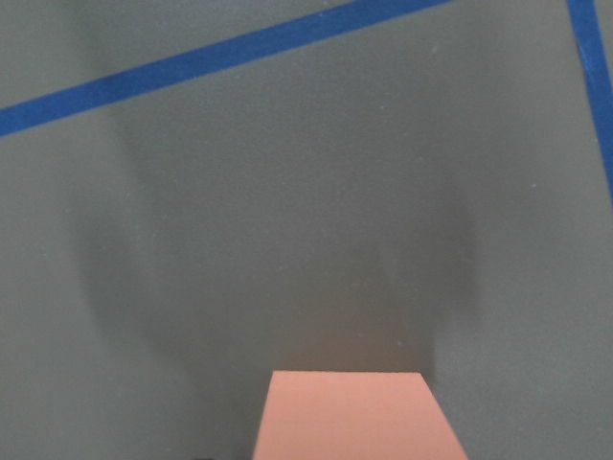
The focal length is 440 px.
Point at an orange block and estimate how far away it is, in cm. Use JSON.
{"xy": [322, 416], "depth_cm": 15.0}
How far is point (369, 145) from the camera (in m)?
0.17
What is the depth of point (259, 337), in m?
0.18
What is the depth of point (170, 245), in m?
0.18
